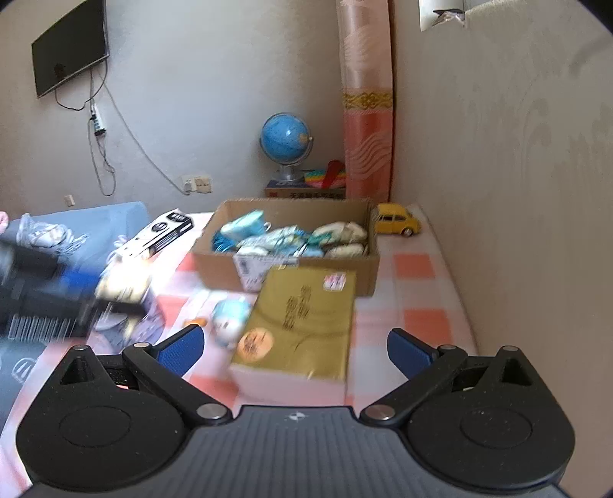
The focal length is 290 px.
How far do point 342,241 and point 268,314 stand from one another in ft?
0.511

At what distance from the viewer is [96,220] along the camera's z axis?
810 millimetres

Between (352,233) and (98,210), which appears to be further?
(98,210)

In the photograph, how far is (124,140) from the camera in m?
1.261

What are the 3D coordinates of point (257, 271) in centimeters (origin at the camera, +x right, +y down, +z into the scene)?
(-4.8, 1.0, 33.9)

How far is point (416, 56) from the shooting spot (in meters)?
0.447

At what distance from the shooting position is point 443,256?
40.0 cm

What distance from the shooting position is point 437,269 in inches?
14.74

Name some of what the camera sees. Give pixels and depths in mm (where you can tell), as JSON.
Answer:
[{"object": "gold flat box", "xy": [302, 318], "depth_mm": 249}, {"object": "yellow toy car", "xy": [396, 224], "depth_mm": 443}, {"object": "pink checked cloth", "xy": [417, 268], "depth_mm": 380}, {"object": "rolled curtain", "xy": [367, 114], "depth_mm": 734}, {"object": "cream toy", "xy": [122, 285]}, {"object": "globe", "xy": [285, 139], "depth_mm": 1020}]

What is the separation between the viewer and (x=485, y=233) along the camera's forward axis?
0.269 m

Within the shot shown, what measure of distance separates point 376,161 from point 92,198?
1761 millimetres

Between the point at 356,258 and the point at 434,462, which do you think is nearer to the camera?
the point at 434,462

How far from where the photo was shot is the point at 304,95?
3.542 feet

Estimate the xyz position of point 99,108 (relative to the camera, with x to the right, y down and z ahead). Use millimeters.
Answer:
(-1110, -867, 1141)

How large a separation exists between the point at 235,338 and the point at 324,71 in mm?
1151

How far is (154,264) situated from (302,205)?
0.883 feet

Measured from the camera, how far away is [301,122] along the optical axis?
3.367 feet

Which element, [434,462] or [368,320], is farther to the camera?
[368,320]
